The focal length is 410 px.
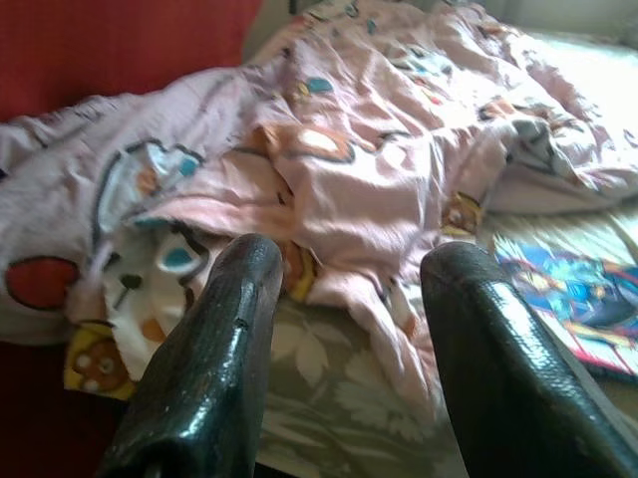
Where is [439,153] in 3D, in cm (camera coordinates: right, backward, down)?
(13.9, -47.3, -10.2)

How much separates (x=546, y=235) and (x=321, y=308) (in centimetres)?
31.4

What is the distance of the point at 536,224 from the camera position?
0.508 metres

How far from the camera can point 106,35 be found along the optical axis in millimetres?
454

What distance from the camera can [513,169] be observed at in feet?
1.713

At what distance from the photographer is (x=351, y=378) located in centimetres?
36.4

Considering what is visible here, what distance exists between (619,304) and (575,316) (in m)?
0.056

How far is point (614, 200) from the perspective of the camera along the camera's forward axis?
1.770 ft

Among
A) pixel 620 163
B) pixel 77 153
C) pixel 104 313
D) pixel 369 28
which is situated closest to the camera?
pixel 104 313

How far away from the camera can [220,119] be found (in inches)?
22.73

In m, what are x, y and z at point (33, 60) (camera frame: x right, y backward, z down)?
(-0.284, -0.396, -0.179)

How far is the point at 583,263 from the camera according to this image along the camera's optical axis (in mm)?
439

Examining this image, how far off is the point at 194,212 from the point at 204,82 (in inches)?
13.38

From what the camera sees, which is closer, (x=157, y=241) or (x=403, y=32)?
(x=157, y=241)

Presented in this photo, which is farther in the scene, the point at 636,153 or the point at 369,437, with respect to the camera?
the point at 636,153

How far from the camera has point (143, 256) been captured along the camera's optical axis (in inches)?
14.28

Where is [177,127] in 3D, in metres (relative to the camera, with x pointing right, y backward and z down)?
(-0.179, -0.504, -0.141)

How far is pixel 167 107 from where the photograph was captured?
20.39 inches

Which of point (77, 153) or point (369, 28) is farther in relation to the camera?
point (369, 28)

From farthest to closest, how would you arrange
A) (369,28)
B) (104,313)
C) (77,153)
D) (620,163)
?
(369,28), (620,163), (77,153), (104,313)

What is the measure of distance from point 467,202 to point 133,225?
14.02 inches

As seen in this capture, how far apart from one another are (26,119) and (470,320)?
500 millimetres

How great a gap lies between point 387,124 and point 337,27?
0.563m
